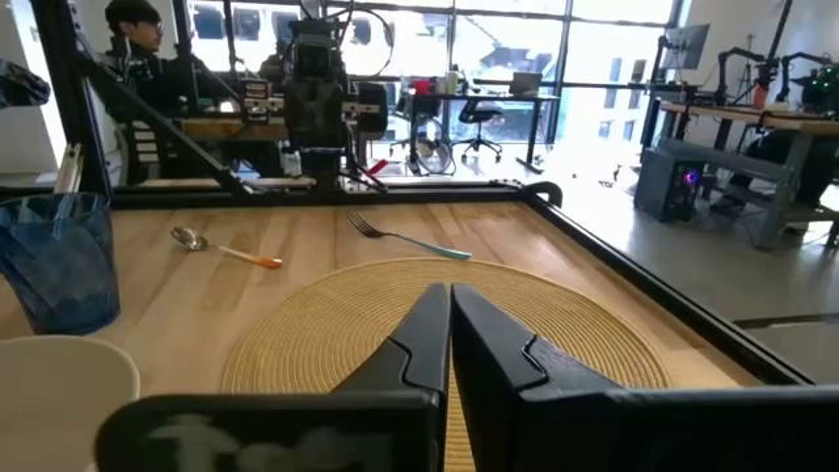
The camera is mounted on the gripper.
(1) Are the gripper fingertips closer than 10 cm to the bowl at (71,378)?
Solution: no
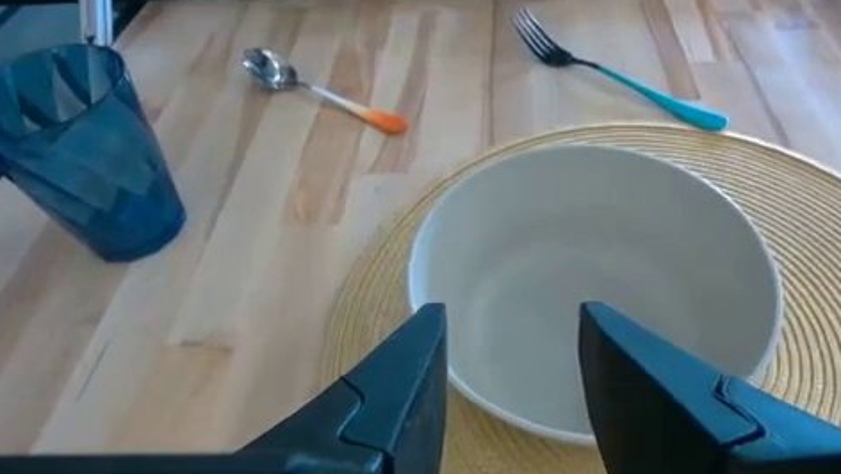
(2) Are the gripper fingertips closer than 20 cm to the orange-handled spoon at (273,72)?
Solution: no
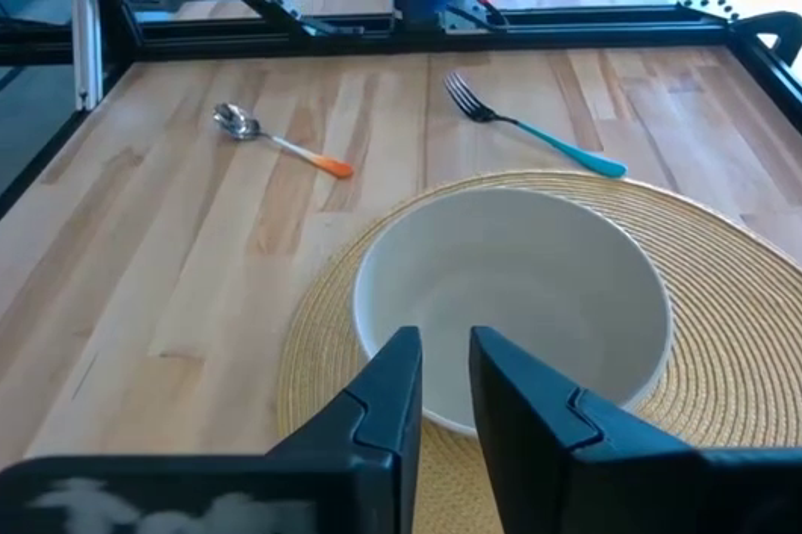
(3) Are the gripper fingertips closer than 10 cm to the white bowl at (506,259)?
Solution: no
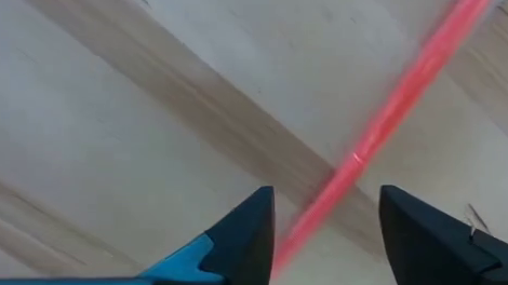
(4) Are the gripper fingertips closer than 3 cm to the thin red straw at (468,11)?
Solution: no
